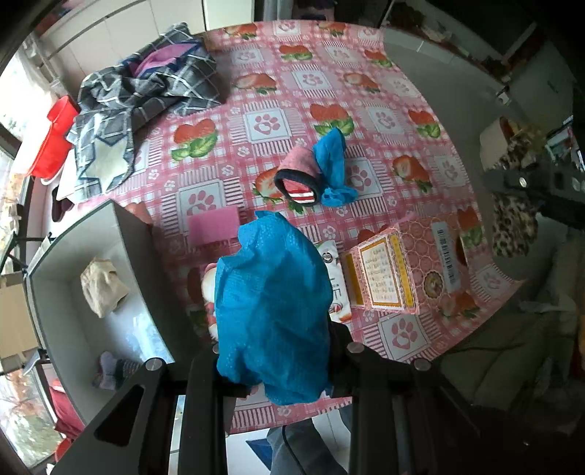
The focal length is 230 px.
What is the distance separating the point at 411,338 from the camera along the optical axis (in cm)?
27.7

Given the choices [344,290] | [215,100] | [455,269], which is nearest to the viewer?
[455,269]

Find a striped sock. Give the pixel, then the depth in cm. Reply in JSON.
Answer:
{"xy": [113, 369], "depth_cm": 19.5}

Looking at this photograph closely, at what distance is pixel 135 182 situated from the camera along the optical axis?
289mm

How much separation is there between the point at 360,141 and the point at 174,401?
1.354 ft

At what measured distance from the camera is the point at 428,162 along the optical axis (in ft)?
1.182

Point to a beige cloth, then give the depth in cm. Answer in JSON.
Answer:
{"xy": [102, 285], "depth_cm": 21.6}

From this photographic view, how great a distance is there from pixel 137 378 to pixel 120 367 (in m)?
0.246

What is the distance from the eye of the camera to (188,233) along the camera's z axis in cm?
28.7

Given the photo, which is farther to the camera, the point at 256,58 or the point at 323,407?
the point at 256,58

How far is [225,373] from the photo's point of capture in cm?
6.4

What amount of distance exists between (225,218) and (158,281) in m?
0.116

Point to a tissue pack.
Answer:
(338, 289)

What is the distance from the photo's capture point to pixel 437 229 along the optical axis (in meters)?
0.162

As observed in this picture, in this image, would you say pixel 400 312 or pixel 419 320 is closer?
pixel 400 312

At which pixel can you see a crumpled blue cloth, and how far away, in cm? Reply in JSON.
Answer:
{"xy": [272, 303], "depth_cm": 7.3}

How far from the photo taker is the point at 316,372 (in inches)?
2.61

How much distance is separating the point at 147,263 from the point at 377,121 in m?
0.454

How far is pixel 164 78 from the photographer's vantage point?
10.51 inches

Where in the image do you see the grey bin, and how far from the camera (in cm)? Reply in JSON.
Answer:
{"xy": [126, 234], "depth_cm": 19.6}

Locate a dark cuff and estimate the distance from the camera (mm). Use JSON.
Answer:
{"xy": [298, 179], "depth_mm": 267}

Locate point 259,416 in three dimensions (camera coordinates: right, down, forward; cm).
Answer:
(-3.6, 22.0, 23.5)

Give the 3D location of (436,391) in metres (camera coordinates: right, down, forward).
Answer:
(0.050, 0.048, 0.051)
